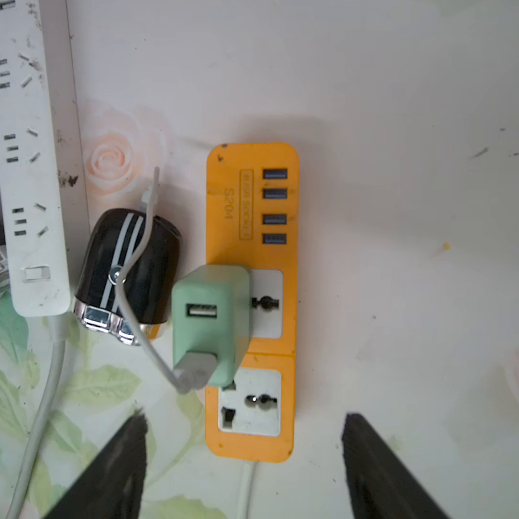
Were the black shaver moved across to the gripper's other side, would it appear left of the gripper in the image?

no

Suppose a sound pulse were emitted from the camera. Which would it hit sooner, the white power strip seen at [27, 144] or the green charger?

the green charger

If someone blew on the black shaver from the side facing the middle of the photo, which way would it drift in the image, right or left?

left

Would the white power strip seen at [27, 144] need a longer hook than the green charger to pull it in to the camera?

yes

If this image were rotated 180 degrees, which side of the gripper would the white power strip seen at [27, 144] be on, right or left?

right

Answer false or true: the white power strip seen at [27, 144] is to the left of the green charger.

true

